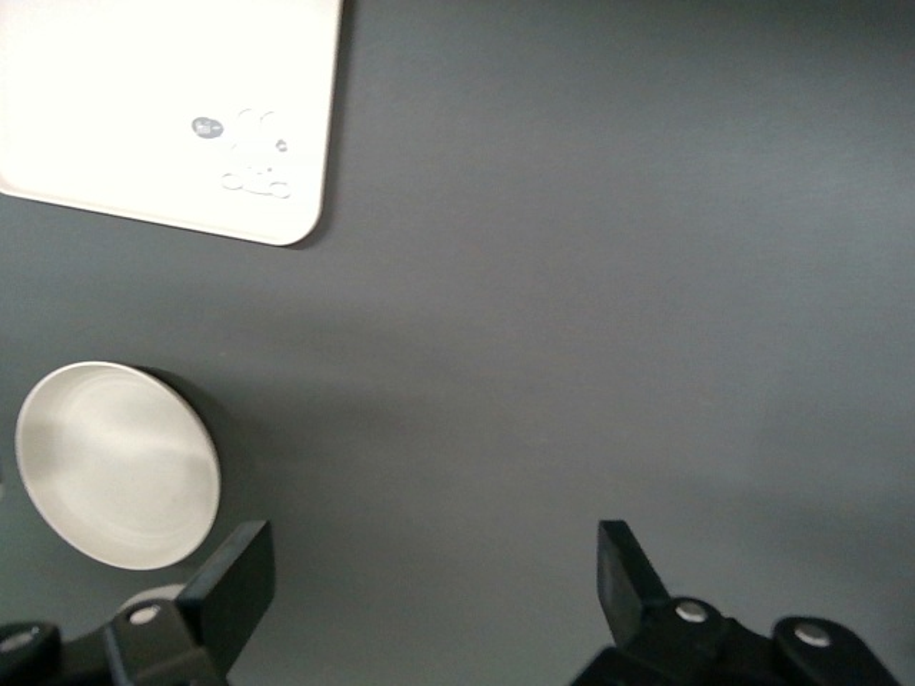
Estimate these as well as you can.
width across the plate near (116,456) - 19.8 centimetres
depth of the plate near (116,456) - 51.0 centimetres
